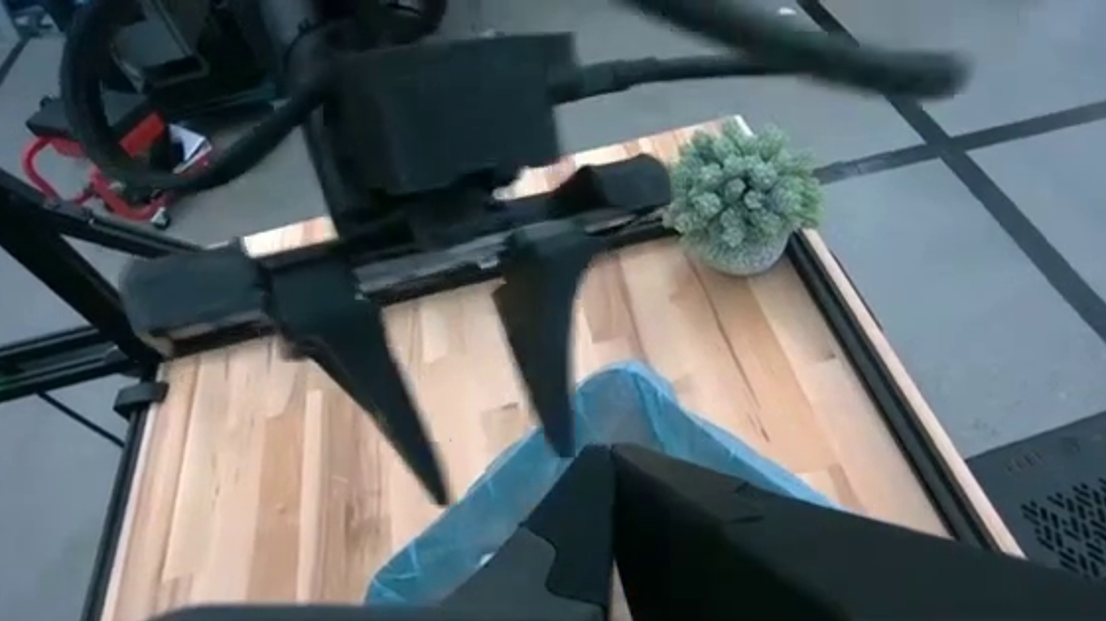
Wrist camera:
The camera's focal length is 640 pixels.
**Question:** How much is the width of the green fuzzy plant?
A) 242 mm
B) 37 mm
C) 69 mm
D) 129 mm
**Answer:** D

